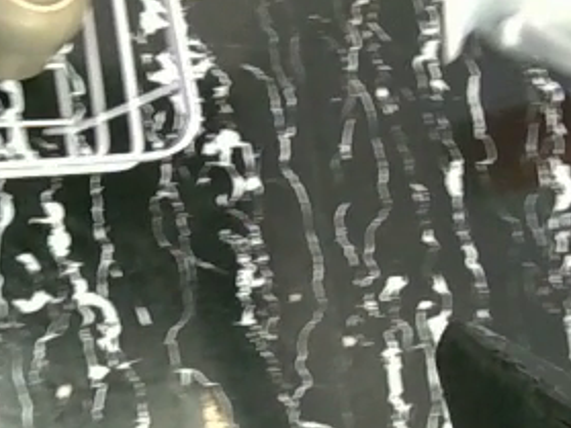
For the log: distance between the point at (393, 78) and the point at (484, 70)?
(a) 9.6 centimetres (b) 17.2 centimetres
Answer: (a)
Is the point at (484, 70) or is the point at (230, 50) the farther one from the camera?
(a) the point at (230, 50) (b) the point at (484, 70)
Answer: (b)
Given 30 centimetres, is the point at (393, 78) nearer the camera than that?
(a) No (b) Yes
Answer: (a)
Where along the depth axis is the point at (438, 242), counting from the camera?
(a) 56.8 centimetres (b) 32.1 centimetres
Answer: (a)
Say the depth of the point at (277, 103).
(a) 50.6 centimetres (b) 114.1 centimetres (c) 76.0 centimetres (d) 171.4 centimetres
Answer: (a)
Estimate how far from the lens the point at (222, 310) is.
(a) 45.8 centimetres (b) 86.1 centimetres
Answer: (a)
